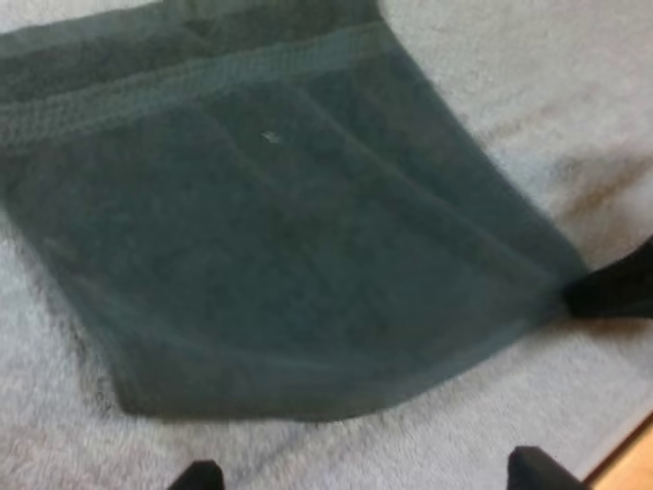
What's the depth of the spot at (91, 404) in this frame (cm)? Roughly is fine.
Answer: 26
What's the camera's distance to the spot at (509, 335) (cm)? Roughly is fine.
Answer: 34
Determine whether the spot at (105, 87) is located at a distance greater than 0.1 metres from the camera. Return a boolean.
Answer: True
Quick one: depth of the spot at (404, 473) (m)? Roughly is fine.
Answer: 0.30
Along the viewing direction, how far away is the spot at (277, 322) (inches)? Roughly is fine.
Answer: 12
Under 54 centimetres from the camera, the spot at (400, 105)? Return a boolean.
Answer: True
